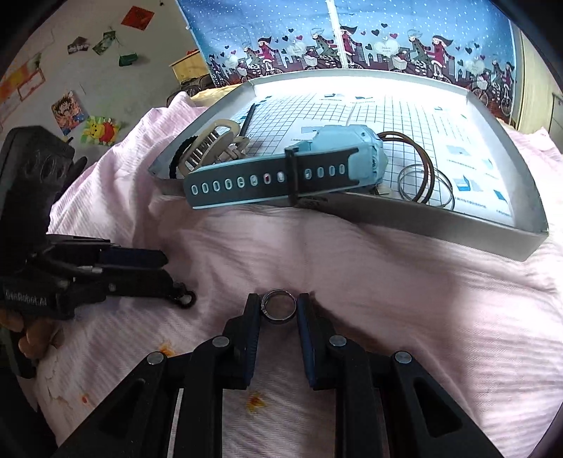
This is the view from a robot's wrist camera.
[request] Identify whichever of the point at column 203, row 218 and the point at column 371, row 260 lies farther from the camera.
[reply] point at column 203, row 218
[request] Okay, the point at column 219, row 192 versus the point at column 197, row 293: which one's closer to the camera?
[reply] point at column 219, row 192
[request] How far does the point at column 329, row 335 lie from the point of view of this shot (cm)? Round it. Number only.
[reply] 8
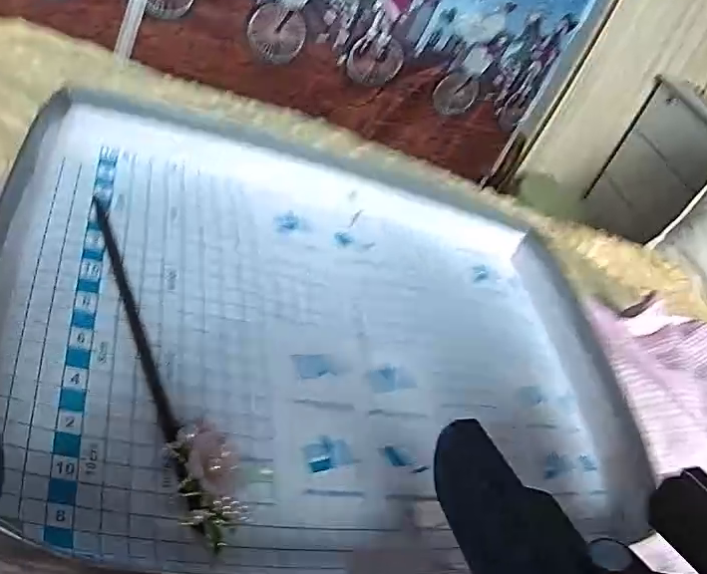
[request] Identify whichever of the point at column 611, row 114 and the point at column 412, row 336 lies farther from the camera.
[reply] point at column 611, row 114
[request] Okay, the point at column 335, row 261 versus the point at column 622, row 155: which one's closer to the camera?
[reply] point at column 335, row 261
[request] How far does the point at column 82, row 8 lie from the point of view of this shot (cm)? Round it. Number only.
[reply] 82
